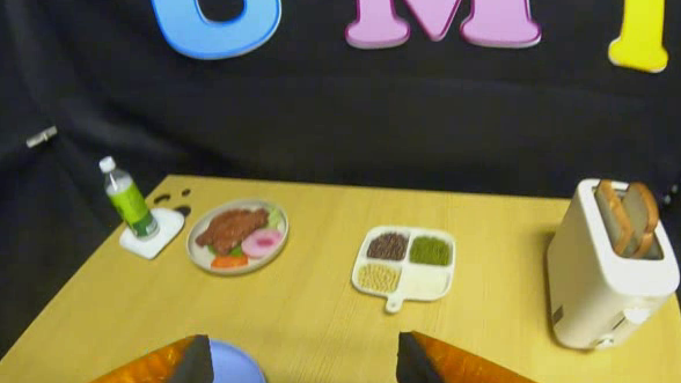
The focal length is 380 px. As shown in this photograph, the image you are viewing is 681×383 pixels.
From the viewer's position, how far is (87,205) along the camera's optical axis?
1048mm

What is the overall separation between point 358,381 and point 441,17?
0.671 m

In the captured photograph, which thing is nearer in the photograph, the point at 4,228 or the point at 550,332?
the point at 550,332

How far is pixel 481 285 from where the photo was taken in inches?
21.77

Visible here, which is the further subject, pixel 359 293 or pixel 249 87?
pixel 249 87

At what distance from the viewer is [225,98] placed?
80.0cm

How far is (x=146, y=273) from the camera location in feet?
2.143

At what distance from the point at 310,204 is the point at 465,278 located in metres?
0.385

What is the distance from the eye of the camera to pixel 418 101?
0.713 metres

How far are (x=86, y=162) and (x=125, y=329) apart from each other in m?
0.723

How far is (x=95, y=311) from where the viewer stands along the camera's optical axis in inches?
22.05

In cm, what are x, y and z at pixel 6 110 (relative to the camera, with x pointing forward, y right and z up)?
(73.4, -92.8, 27.1)

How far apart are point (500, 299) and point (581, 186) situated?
225mm

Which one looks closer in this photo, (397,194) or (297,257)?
(297,257)

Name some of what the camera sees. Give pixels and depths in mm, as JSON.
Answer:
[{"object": "table", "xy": [308, 308], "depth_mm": 557}, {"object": "bottle", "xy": [126, 198], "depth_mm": 673}, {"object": "food plate", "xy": [236, 235], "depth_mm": 697}, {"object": "toaster", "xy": [609, 267], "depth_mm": 332}, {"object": "tray", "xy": [404, 264], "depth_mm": 597}]

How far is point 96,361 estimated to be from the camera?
0.463 meters

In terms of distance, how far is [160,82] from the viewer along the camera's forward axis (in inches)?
31.60

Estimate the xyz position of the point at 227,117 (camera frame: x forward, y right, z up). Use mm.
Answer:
(833, -258, 197)
